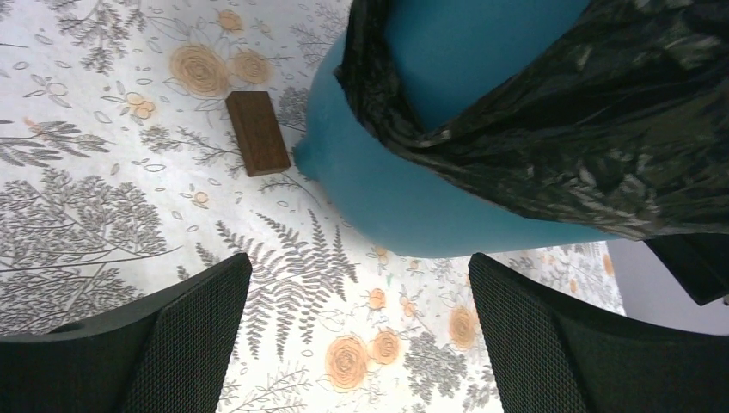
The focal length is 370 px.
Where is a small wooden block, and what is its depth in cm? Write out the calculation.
Location: (249, 105)
Edge pixels: (245, 91), (270, 173)
Span in pixels = √((270 − 245)² + (173 − 91)²) = 86 px
True span ≈ 6.1 cm
Depth = focal length × true span / span in pixels = 370 × 6.1 / 86 = 26.2 cm
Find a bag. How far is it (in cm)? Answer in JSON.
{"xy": [588, 145], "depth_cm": 12.3}
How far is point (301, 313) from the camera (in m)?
0.264
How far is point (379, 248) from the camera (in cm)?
32.7
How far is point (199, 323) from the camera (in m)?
0.103
